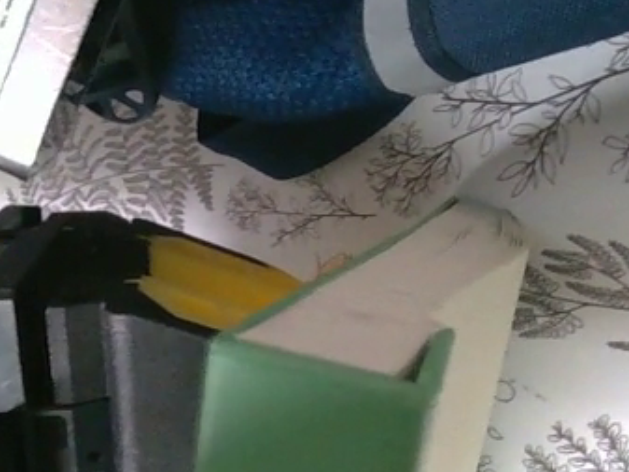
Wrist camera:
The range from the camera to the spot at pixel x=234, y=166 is 9.6 inches.
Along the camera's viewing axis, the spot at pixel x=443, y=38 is 5.5 inches out.
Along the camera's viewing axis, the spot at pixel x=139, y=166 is 10.8 inches out.
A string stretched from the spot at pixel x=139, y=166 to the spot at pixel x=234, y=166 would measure 2.0 inches.
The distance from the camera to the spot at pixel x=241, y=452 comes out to 2.7 inches.
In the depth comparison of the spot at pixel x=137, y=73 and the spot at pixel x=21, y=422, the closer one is the spot at pixel x=21, y=422.
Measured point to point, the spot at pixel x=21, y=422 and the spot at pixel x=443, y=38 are 4.2 inches apart.
